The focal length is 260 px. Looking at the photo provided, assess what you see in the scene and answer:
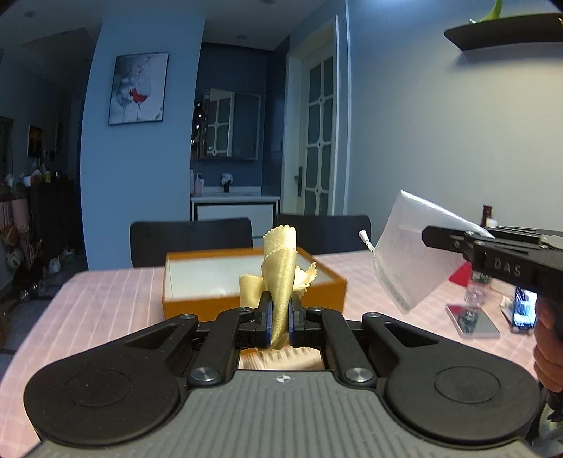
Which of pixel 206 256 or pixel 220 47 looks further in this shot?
pixel 220 47

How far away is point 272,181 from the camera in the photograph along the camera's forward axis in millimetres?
2404

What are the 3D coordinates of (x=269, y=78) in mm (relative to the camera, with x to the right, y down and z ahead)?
(-152, -1610, 2335)

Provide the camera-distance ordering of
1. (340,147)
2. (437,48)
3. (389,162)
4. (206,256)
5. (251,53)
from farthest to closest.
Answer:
(251,53)
(340,147)
(389,162)
(437,48)
(206,256)

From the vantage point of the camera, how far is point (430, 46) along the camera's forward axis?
0.748 m

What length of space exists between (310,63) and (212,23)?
3.085ft

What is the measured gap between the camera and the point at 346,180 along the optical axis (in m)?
1.421

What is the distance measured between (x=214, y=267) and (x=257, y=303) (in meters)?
0.415

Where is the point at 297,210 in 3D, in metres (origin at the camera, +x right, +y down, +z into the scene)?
(0.109, -0.224, 2.224)

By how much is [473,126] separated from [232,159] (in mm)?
2191

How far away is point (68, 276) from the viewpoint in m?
2.047

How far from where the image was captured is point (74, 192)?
265.2 cm

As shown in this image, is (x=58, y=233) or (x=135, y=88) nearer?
(x=135, y=88)

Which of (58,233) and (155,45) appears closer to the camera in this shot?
(155,45)

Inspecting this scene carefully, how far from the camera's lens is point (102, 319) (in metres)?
0.413

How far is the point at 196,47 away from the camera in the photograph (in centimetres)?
160.4

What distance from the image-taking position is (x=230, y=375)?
6.4 cm

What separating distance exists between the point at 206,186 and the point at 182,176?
0.608m

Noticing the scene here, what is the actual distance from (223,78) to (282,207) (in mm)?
1441

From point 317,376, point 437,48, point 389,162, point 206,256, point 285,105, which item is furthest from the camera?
point 285,105

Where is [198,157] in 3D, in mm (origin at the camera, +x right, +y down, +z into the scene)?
(-806, -743, 2312)

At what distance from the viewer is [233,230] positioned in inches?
33.54

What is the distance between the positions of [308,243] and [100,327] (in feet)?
2.410
